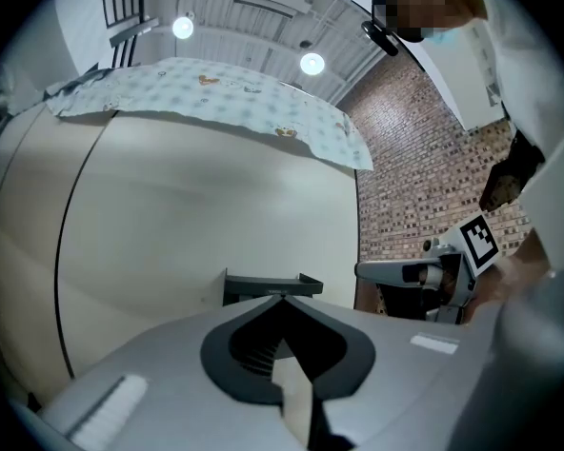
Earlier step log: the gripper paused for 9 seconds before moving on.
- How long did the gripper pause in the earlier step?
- It paused for 9 seconds.
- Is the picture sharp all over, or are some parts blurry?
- Some parts are blurry, especially the close-up area at the lower right.
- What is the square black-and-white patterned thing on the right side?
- A printed fiducial marker
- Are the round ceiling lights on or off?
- They are on
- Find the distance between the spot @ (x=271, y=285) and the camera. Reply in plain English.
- 0.215 meters.
